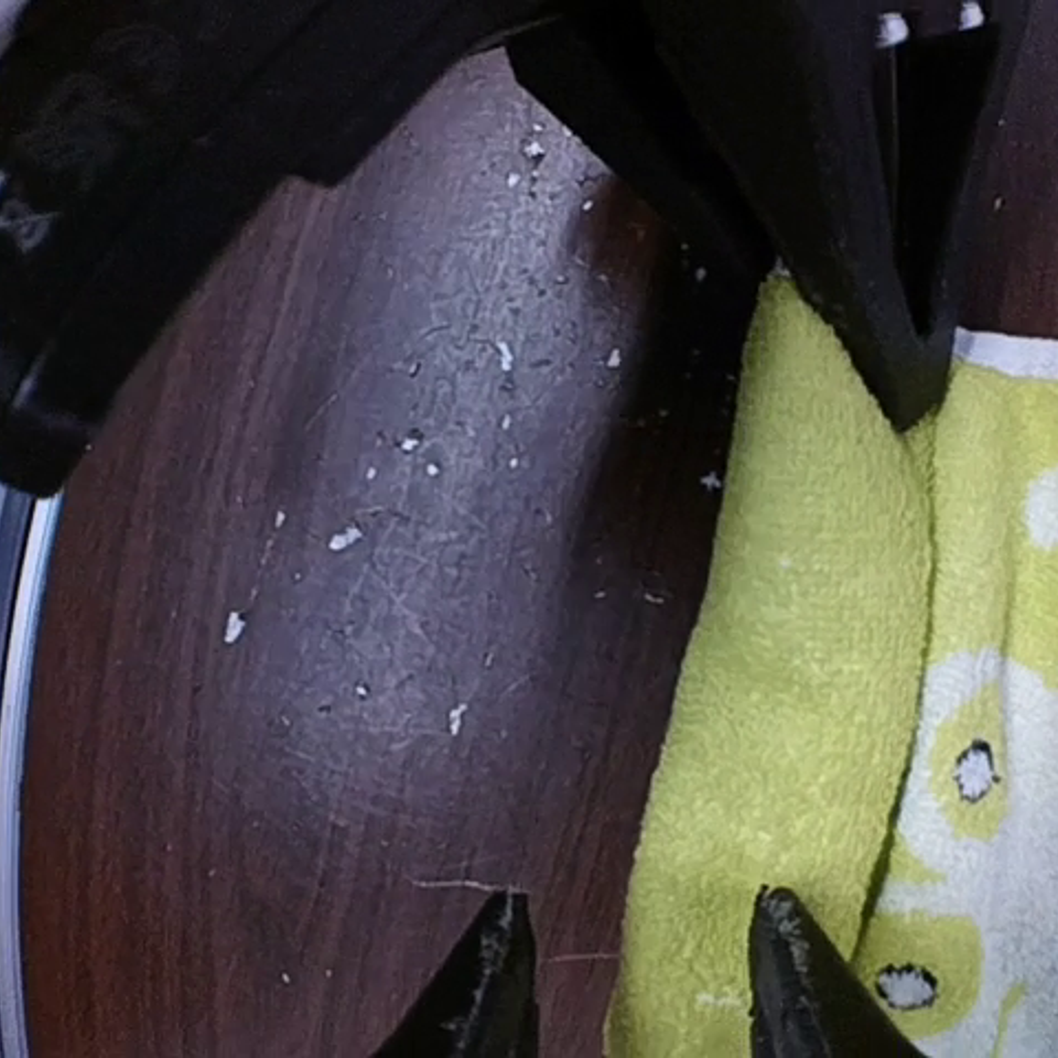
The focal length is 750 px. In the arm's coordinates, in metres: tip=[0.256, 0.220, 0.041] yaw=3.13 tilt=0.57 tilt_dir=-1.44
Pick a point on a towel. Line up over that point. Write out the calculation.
Towel: at (999, 710)
Going straight down, the gripper lands at: (645, 911)
Gap right in the image ~ 0.059 m
Gap up in the image ~ 0.026 m
Image right, in the arm's axes = (cos(yaw), sin(yaw)) = (cos(3.13), sin(3.13)) = (-1.000, 0.012)
Image up, in the arm's axes = (-sin(yaw), cos(yaw)) = (-0.012, -1.000)
Move = gap right * image right + gap up * image up = 0.059 * (-1.000, 0.012) + 0.026 * (-0.012, -1.000) = (-0.059, -0.025) m
New position = tip + move = (0.256, 0.220) + (-0.059, -0.025) = (0.197, 0.195) m
Distance to move = sqrt((-0.059)**2 + (-0.025)**2) = 0.064 m
Lined up to begin with (within 0.02 m)? 0.064 >= 0.02, so no
